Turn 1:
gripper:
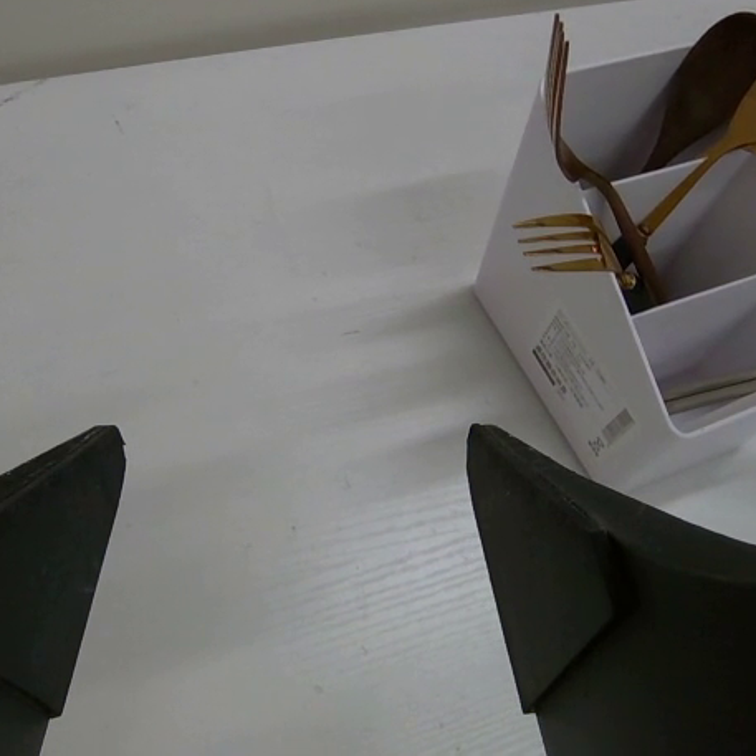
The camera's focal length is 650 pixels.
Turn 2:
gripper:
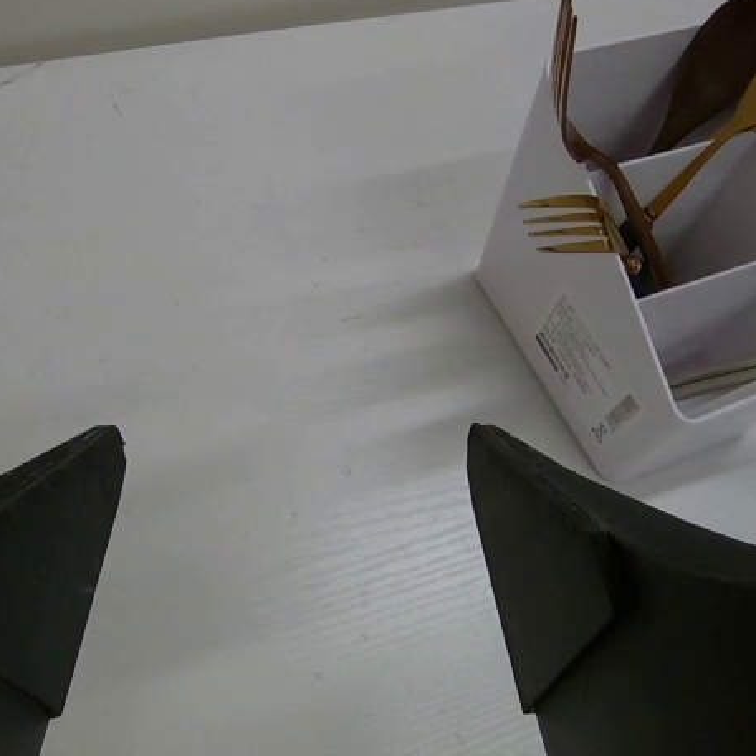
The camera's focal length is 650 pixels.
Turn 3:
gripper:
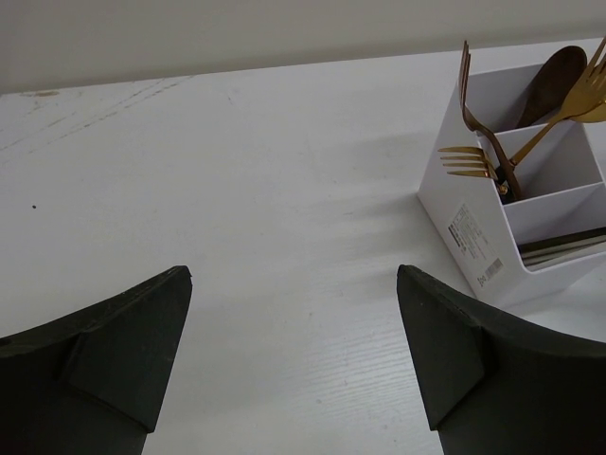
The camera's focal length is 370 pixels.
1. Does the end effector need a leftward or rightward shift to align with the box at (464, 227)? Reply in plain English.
Right, judging by the image.
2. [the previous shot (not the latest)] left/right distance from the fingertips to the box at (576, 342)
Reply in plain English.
Approximately 12.6 centimeters to the right.
